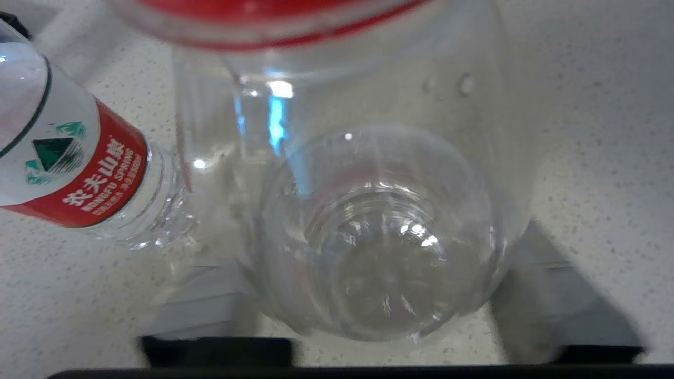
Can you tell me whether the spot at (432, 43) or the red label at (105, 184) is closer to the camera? The red label at (105, 184)
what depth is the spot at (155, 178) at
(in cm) About 17.9cm
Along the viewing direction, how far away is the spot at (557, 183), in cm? About 19.6cm
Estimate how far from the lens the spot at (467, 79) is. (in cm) About 20.6cm
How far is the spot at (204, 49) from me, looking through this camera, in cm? About 27.8cm
